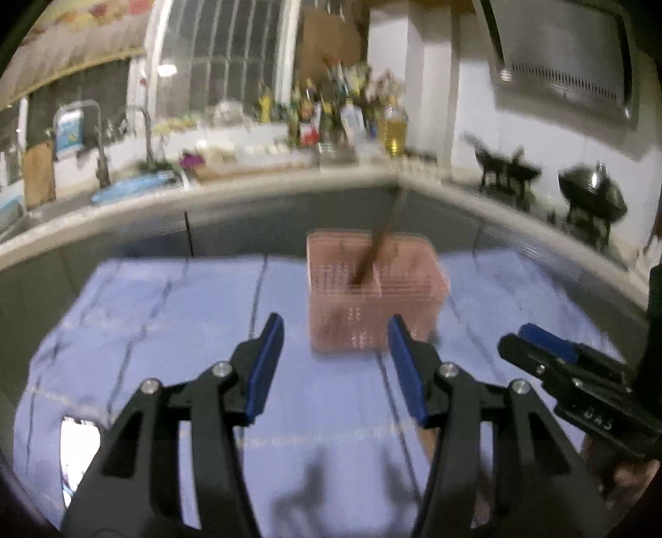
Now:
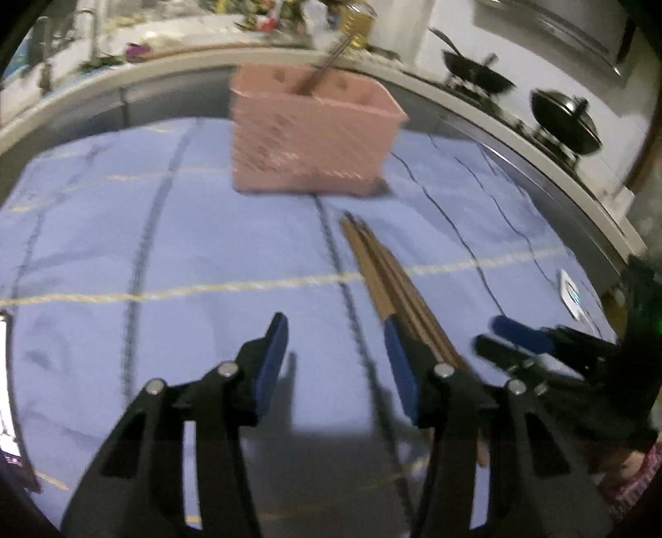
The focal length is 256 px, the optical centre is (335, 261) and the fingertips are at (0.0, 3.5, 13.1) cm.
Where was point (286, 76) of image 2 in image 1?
[345, 252]
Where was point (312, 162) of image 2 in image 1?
[375, 336]
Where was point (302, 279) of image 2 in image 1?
[365, 431]
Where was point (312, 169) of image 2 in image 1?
[375, 339]
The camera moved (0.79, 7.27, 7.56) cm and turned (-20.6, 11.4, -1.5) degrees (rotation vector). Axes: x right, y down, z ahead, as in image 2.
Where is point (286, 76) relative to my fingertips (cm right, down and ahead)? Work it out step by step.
Same point in image 1: (345, 252)
Lens distortion: too large to triangulate
Depth ≈ 22.6 cm
Right of the camera ≈ -5.4 cm
Down from the camera ≈ -20.6 cm
From the fingertips = (right, down, depth) - fingertips = (-5.4, -20.6, 22.6) - (0.0, 3.5, 13.1) = (-5.4, -24.1, 9.5) cm
Between the fingers? no
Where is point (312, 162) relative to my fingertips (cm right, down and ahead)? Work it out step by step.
Same point in image 1: (375, 336)
Lens distortion: too large to triangulate
Depth ≈ 23.2 cm
Right of the camera ≈ -2.2 cm
Down from the camera ≈ -9.5 cm
From the fingertips = (right, down, depth) - fingertips = (-2.2, -9.5, 23.2) - (0.0, 3.5, 13.1) = (-2.2, -13.0, 10.1) cm
Between the fingers? no
